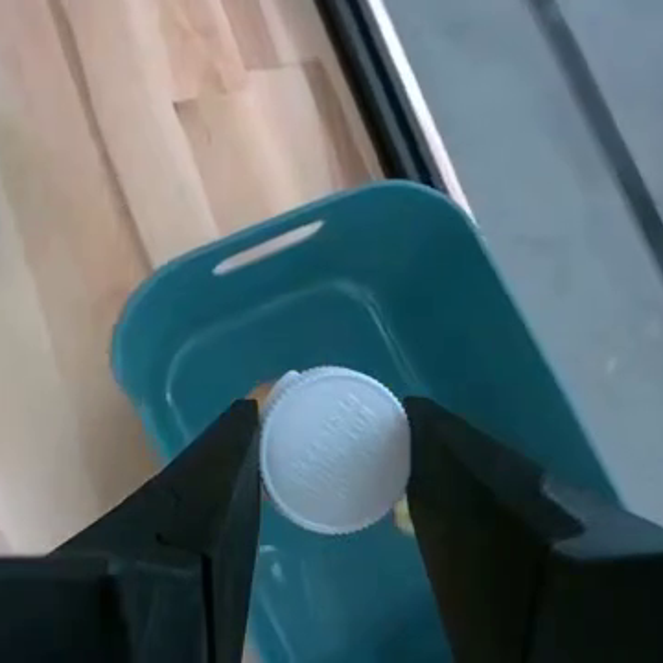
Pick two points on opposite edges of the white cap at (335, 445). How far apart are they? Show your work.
Actual size ≈ 2.6 cm
Opposite edges: (335, 367), (335, 533)
Size in pixels = 533 - 367 = 166 px
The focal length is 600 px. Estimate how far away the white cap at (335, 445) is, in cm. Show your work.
Depth = focal length * actual size / size in pixels = 600 * 2.6 / 166 = 9.4 cm
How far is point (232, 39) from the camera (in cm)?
31.5
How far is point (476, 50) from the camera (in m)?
1.330
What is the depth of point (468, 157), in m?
1.257
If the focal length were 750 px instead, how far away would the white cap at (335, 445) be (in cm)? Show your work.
Depth = focal length * actual size / size in pixels = 750 * 2.6 / 166 = 11.7 cm
